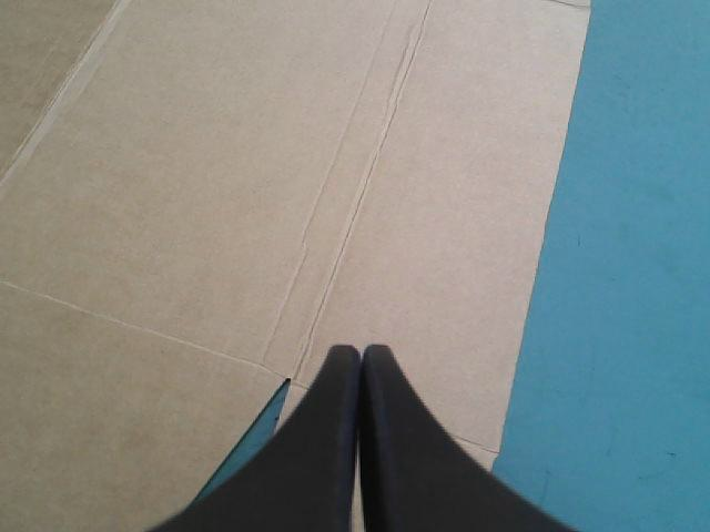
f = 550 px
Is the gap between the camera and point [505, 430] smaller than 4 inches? No
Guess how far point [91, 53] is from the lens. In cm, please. Around 32.9 centimetres
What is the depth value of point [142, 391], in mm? Around 252 millimetres
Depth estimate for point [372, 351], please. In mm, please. Around 113 millimetres
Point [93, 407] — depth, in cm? Around 24.9 centimetres
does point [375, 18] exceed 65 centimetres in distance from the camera No
